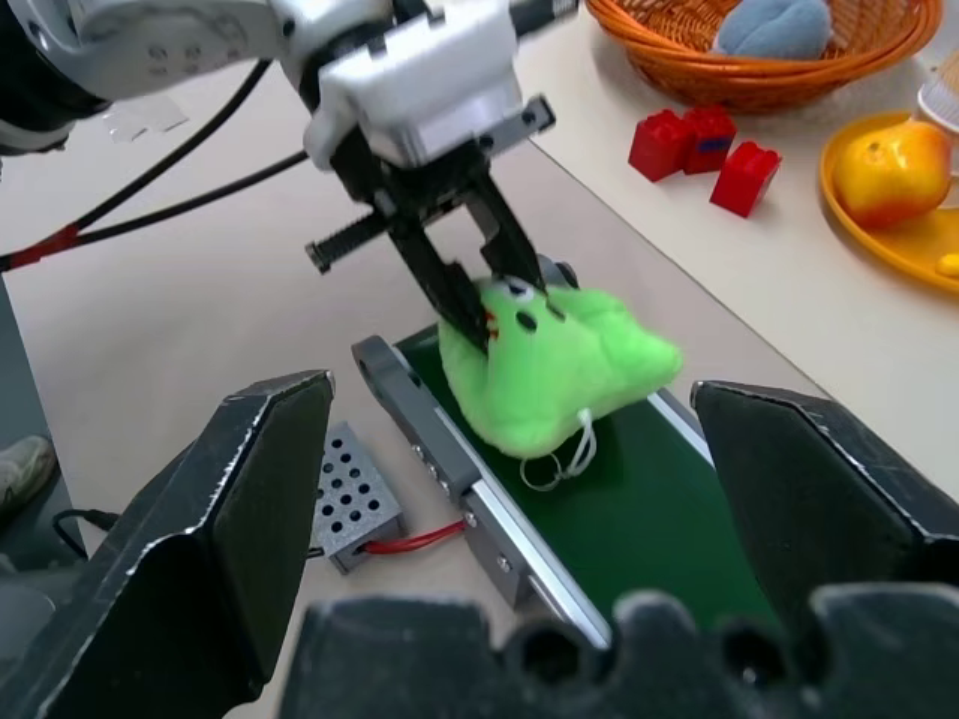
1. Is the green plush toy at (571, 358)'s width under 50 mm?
nope
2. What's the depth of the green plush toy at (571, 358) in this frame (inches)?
8.4 in
